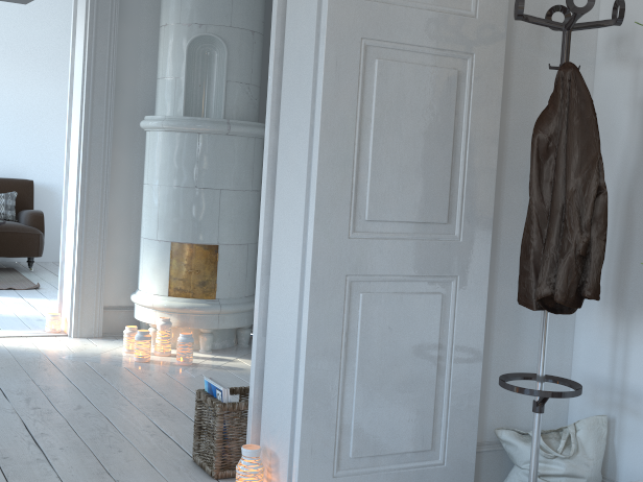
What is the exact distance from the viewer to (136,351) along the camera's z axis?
497 cm

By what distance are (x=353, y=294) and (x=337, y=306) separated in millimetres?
67

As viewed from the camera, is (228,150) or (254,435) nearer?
(254,435)

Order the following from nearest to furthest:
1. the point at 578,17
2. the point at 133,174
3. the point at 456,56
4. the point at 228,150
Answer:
the point at 578,17 < the point at 456,56 < the point at 228,150 < the point at 133,174

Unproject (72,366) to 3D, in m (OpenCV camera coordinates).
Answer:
(-1.28, 0.65, 4.77)

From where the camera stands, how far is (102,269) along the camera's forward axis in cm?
557

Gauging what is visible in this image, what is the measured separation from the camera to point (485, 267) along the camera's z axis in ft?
10.0

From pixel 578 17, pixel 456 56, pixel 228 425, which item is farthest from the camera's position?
pixel 228 425

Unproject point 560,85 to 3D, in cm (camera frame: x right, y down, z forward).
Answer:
(71, -46, 275)

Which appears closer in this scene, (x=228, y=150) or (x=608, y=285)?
(x=608, y=285)

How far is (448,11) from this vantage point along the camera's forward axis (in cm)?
290

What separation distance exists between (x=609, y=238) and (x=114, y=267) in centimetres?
332

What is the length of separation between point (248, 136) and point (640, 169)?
268 cm

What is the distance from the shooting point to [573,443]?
3.11 m

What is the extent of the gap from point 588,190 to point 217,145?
2.91 meters

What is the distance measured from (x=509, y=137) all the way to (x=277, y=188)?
83 cm

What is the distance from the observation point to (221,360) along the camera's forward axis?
5.15 m

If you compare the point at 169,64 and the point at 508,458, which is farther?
the point at 169,64

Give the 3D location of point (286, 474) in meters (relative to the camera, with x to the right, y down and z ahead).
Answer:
(-0.11, 0.73, 2.90)

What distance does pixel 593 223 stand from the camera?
270 centimetres

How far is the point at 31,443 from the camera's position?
3.46 m

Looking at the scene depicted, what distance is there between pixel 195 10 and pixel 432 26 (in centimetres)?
264

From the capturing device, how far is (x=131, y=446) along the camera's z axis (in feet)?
11.5
